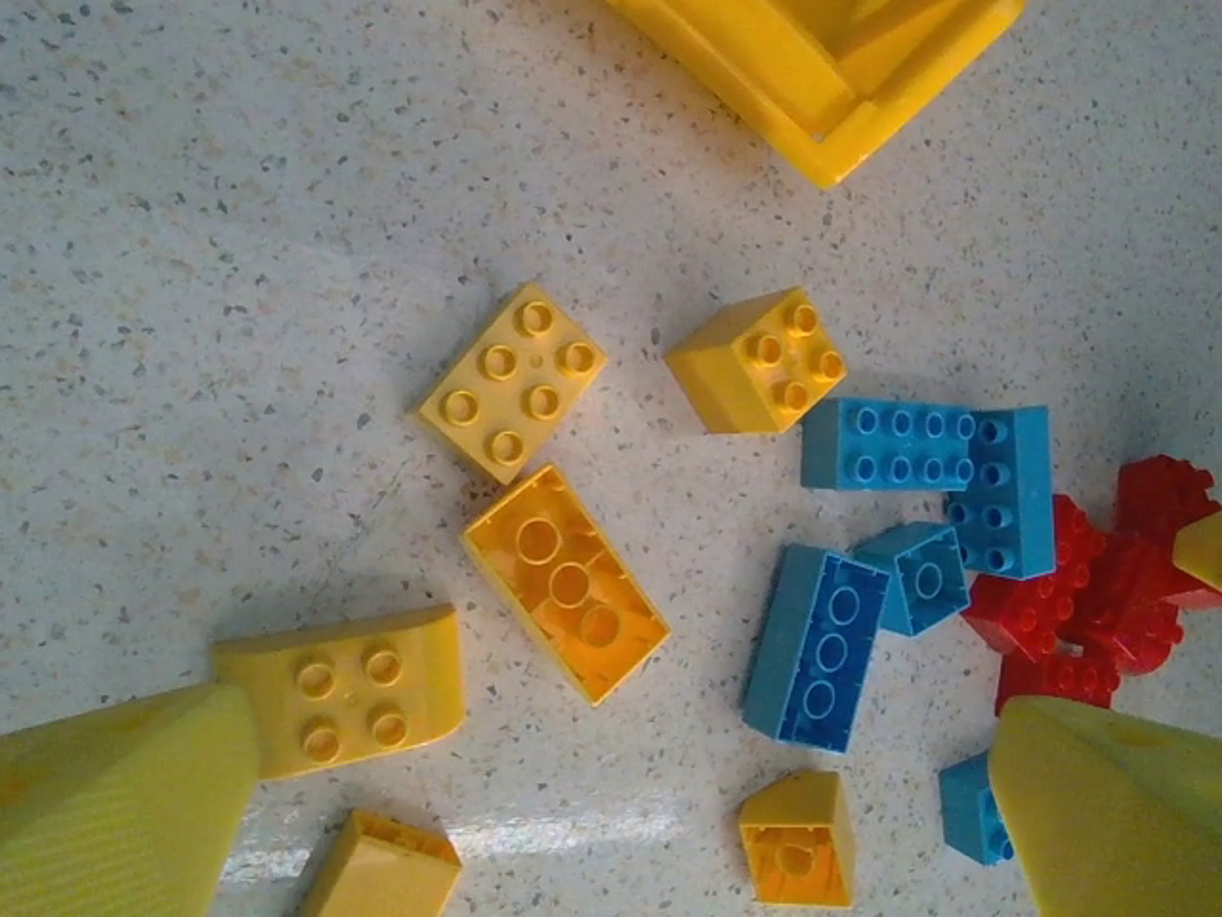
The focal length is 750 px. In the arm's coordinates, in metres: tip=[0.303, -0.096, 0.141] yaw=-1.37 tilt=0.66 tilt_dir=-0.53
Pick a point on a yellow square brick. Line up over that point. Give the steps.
Yellow square brick: pixel (503, 400)
Where the gripper would land: (411, 579)
Gap right in the image ≈ 0.020 m
Gap up in the image ≈ 0.050 m
Image right, in the arm's axes = (cos(yaw), sin(yaw)) = (cos(-1.37), sin(-1.37)) = (0.199, -0.980)
Image up, in the arm's axes = (-sin(yaw), cos(yaw)) = (0.980, 0.199)
Move = gap right × image right + gap up × image up = 0.020 × (0.199, -0.980) + 0.050 × (0.980, 0.199) = (0.053, -0.010) m
New position = tip + move = (0.303, -0.096) + (0.053, -0.010) = (0.356, -0.106) m
Length of the move = √(0.053² + (-0.010)²) = 0.054 m
Already lined up (within 0.02 m)? 0.054 ≥ 0.02, so no
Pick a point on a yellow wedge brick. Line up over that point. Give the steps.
Yellow wedge brick: pixel (350, 692)
Where the gripper would land: (411, 579)
Gap right in the image ≈ -0.019 m
Gap up in the image ≈ -0.024 m
Image right, in the arm's axes = (cos(yaw), sin(yaw)) = (cos(-1.37), sin(-1.37)) = (0.199, -0.980)
Image up, in the arm's axes = (-sin(yaw), cos(yaw)) = (0.980, 0.199)
Move = gap right × image right + gap up × image up = -0.019 × (0.199, -0.980) + (-0.024) × (0.980, 0.199) = (-0.027, 0.014) m
New position = tip + move = (0.303, -0.096) + (-0.027, 0.014) = (0.276, -0.082) m
Length of the move = √((-0.027)² + 0.014²) = 0.030 m
Already lined up (within 0.02 m)? 0.030 ≥ 0.02, so no
